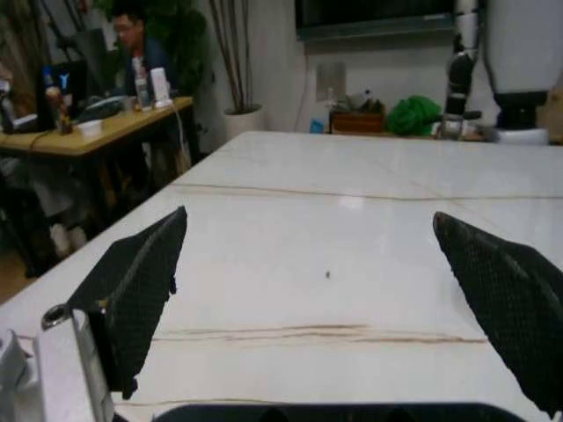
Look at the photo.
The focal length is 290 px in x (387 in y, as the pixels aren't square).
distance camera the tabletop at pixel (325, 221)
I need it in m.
0.53
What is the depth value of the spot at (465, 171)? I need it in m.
0.62
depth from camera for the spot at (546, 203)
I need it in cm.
50
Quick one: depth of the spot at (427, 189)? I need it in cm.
58
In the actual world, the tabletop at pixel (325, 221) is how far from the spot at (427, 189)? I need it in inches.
9
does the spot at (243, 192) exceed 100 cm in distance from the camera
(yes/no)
no
